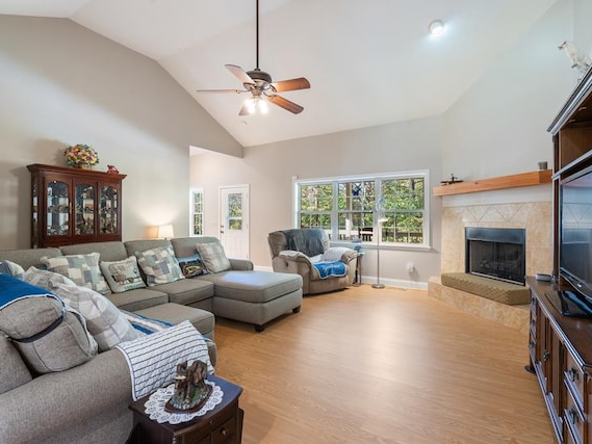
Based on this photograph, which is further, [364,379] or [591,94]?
[364,379]

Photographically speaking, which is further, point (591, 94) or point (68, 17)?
point (68, 17)

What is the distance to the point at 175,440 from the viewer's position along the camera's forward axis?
1.08 metres

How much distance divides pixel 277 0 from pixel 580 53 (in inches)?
127

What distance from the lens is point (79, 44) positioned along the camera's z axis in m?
4.31

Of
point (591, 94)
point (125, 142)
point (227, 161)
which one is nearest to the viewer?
point (591, 94)

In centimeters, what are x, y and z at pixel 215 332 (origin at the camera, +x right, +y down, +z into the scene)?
(-85, 117, 324)

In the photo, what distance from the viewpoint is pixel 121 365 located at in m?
1.33

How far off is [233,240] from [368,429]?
5.84m

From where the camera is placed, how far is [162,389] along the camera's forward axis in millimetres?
1323

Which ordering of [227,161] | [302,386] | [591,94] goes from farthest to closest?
[227,161], [302,386], [591,94]

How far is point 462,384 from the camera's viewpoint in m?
2.19

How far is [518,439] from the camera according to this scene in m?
1.65

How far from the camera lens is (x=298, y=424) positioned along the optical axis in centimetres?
180

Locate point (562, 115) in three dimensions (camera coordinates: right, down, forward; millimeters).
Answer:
(1817, -723, 2020)

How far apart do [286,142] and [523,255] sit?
15.1 feet

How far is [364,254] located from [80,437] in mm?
4862

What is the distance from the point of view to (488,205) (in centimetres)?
407

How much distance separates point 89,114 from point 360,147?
4.34 m

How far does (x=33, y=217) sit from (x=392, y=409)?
14.7 feet

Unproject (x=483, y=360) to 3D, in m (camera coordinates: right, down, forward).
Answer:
(1.60, 1.18, 2.55)

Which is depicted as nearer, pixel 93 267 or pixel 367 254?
pixel 93 267

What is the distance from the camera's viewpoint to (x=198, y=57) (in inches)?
195
